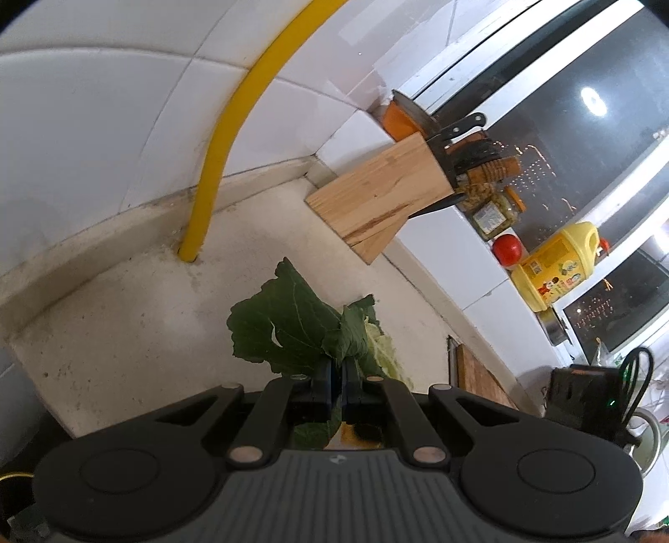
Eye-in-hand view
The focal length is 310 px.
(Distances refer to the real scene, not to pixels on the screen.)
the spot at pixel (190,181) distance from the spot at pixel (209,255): 7.5 cm.
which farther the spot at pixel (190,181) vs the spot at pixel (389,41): The spot at pixel (389,41).
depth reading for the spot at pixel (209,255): 28.7 cm.
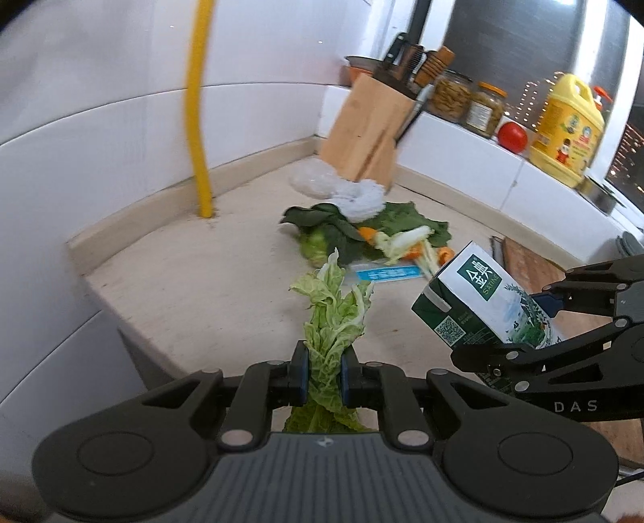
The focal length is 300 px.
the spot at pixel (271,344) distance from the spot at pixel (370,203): 21.3 cm.
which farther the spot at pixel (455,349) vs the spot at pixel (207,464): The spot at pixel (455,349).
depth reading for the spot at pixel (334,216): 32.5 cm.
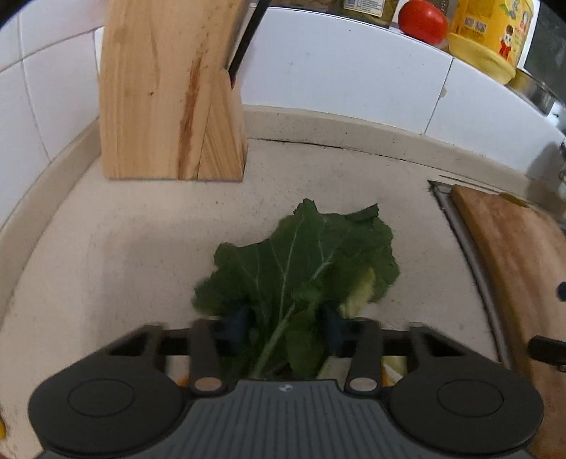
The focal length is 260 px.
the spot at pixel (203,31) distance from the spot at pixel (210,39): 0.8 cm.
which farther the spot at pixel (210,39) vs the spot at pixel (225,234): The spot at pixel (225,234).
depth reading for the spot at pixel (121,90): 16.0 cm.
